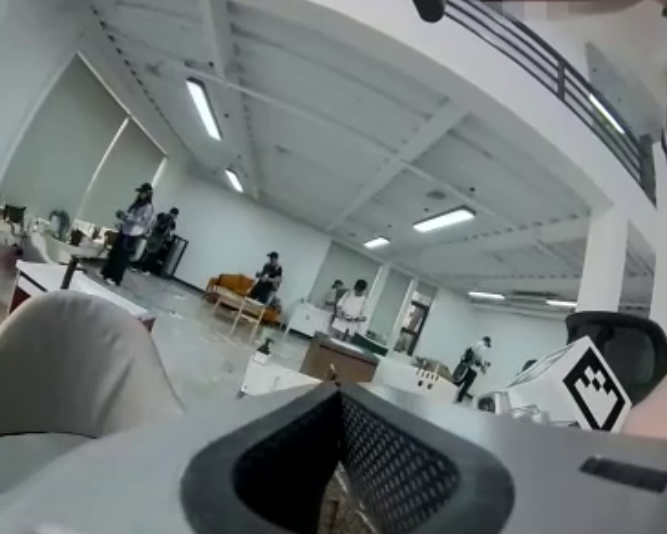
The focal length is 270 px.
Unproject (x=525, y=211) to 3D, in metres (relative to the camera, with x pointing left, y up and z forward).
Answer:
(-2.195, 0.617, 2.737)

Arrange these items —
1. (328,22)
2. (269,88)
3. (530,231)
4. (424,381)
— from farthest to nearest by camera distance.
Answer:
1. (424,381)
2. (530,231)
3. (269,88)
4. (328,22)

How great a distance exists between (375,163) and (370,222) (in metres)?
1.437

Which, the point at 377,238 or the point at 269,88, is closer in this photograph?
the point at 269,88

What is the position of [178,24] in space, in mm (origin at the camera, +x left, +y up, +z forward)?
(1448, 2219, 1811)

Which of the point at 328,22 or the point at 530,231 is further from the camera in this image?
the point at 530,231

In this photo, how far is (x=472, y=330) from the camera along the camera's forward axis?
15.231ft

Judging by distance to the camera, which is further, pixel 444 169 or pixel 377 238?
pixel 377 238

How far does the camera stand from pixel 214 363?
9.915 ft

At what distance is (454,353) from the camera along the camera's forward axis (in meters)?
4.603

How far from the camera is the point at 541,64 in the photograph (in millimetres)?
1677

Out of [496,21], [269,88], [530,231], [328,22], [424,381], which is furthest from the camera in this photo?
[424,381]

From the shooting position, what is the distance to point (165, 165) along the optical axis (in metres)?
4.315

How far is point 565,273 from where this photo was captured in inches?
141.51

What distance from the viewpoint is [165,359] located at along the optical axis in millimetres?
2546

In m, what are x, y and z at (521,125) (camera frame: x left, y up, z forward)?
(-1.177, 0.872, 1.393)

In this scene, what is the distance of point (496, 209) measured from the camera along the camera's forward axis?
301.7 cm

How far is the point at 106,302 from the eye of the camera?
1.444 ft

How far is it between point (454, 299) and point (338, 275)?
6.765 feet

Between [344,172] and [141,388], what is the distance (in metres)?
3.719

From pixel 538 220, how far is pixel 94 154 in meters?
6.183

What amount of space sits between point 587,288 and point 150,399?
2544 mm

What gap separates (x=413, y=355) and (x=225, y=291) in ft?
10.911
